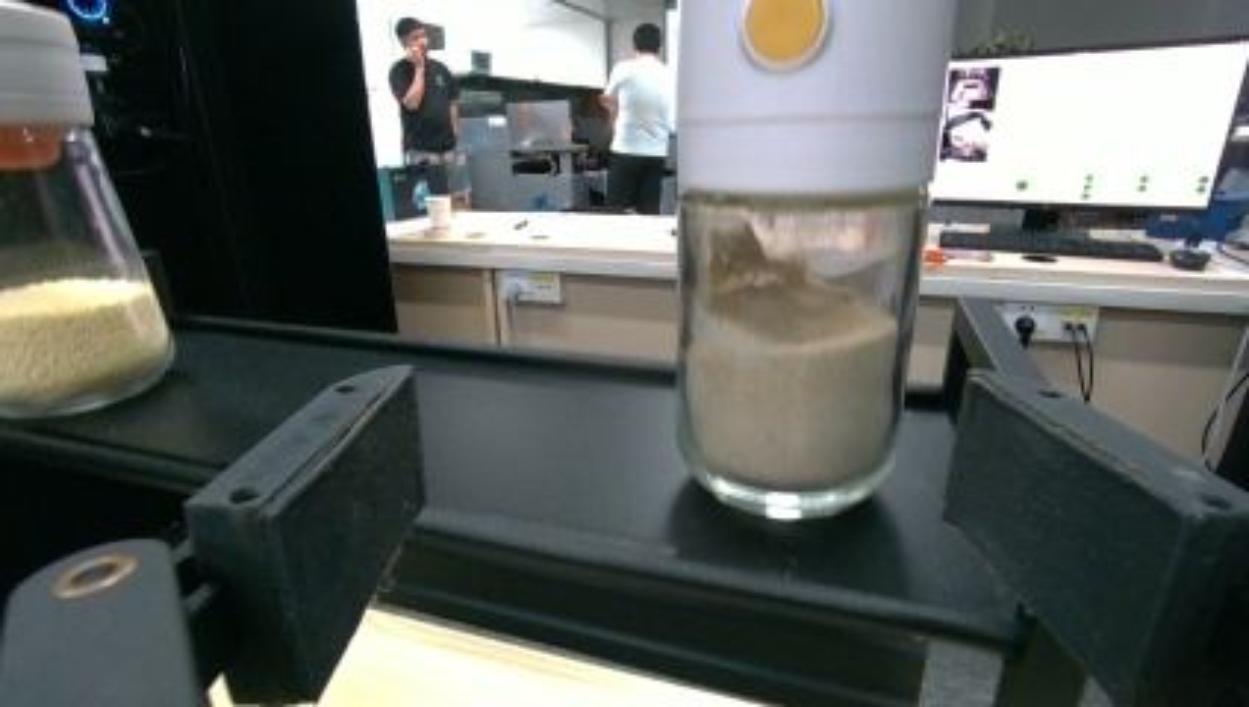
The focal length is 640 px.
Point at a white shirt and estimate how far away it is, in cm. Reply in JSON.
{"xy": [640, 81], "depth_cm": 379.0}
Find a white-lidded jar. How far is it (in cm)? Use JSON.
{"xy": [83, 331], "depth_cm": 21.4}
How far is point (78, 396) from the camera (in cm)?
22.0
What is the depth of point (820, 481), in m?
0.167
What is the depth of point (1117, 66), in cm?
154.8
